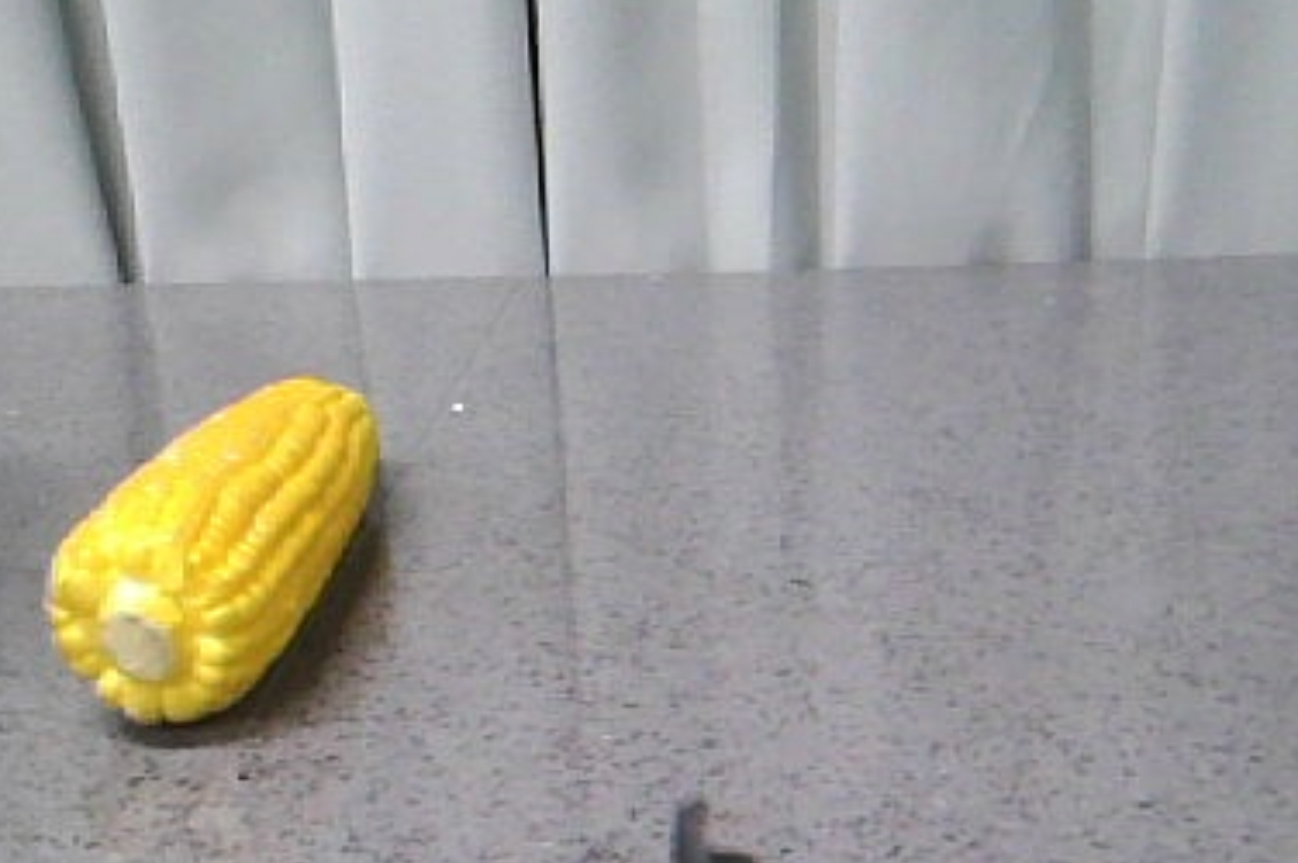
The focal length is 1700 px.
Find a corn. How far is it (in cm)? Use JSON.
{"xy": [184, 585], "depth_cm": 35.8}
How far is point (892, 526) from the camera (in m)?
0.47
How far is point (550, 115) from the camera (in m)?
0.76
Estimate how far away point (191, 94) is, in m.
0.77
